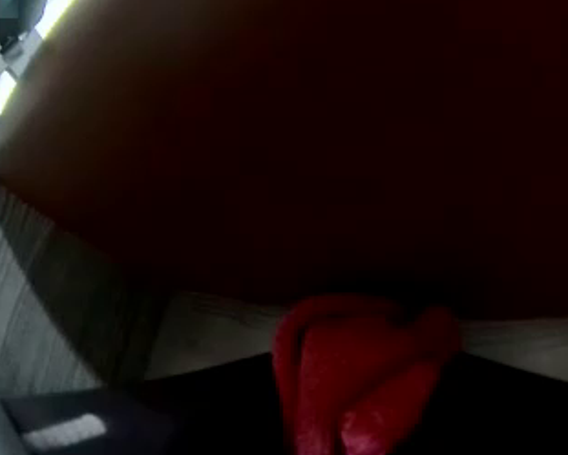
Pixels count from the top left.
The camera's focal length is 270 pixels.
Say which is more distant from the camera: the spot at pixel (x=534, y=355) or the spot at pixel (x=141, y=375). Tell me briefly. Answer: The spot at pixel (x=141, y=375) is the more distant one.
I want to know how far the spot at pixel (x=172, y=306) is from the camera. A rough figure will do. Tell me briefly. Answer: 18 cm or so.
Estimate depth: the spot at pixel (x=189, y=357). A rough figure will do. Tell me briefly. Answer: Somewhere near 15 cm.
